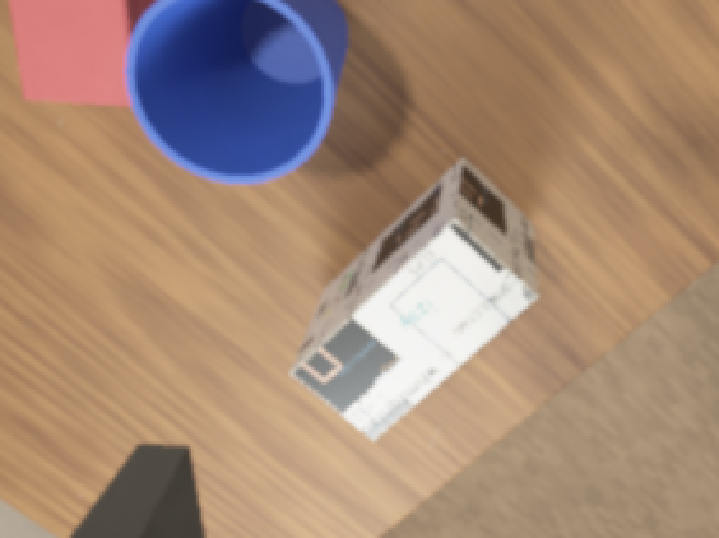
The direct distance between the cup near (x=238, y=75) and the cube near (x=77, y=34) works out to 2.6 in.
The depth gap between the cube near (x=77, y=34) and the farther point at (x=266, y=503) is 6.0 in.
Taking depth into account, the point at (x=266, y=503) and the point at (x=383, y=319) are 8.2 in apart.
